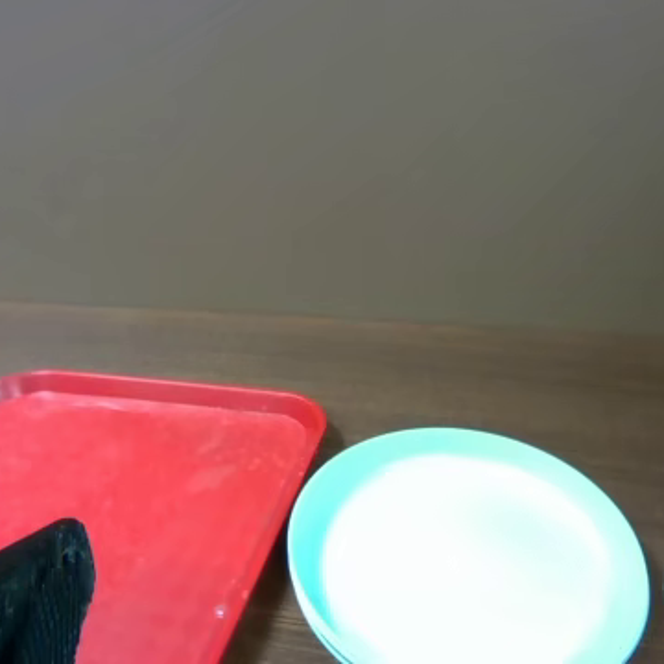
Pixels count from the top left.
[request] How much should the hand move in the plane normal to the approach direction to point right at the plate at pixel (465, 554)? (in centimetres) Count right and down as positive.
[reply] (4.6, 17.6)
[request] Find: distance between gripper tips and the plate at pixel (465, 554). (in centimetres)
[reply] 25.2
